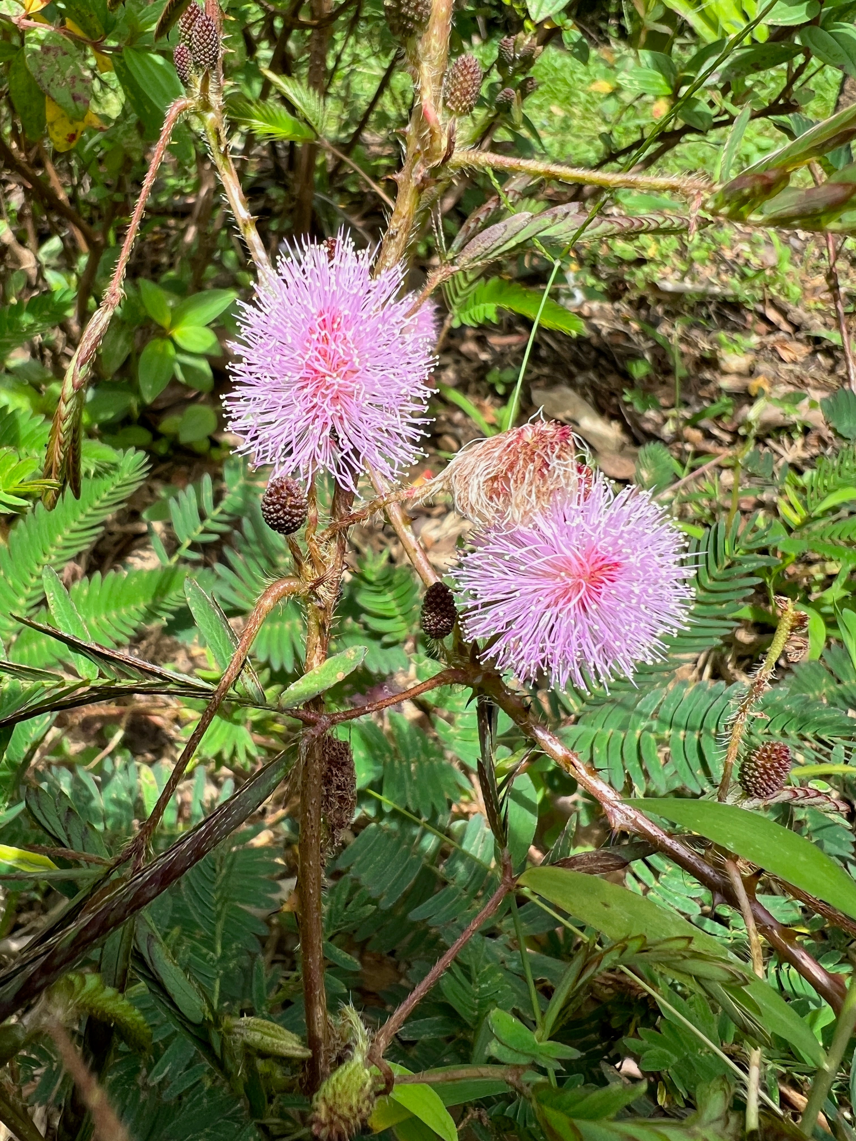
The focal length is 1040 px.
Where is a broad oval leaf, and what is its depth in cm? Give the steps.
Position in the image: (660, 924)
Edges: (534, 867), (822, 1052)
Size in pixels = sqrt((822 - 534)^2 + (1052 - 867)^2) = 342 px
Real size ≈ 2.6 cm
Distance from the camera = focal length * real size / size in pixels = 1040 * 2.6 / 342 = 7.9 cm
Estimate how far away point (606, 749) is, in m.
0.134
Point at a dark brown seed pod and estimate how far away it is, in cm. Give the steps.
Position in the image: (338, 789)
Edges: (336, 847), (337, 739)
Size in pixels = sqrt((337 - 336)^2 + (847 - 739)^2) = 108 px
Real size ≈ 1.0 cm
Distance from the camera = focal length * real size / size in pixels = 1040 * 1.0 / 108 = 9.6 cm
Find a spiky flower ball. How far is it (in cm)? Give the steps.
Position in the image: (330, 368)
Edges: (337, 479), (341, 233)
Size in pixels = sqrt((341 - 337)^2 + (479 - 233)^2) = 246 px
Real size ≈ 2.5 cm
Distance from the camera = focal length * real size / size in pixels = 1040 * 2.5 / 246 = 10.6 cm
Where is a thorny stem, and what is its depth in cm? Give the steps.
Position in the image: (315, 804)
Edges: (310, 1092), (338, 485)
Size in pixels = sqrt((338 - 310)^2 + (1092 - 485)^2) = 608 px
Real size ≈ 5.5 cm
Distance from the camera = focal length * real size / size in pixels = 1040 * 5.5 / 608 = 9.4 cm
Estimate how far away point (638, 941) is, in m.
0.078
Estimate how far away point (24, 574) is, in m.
0.136
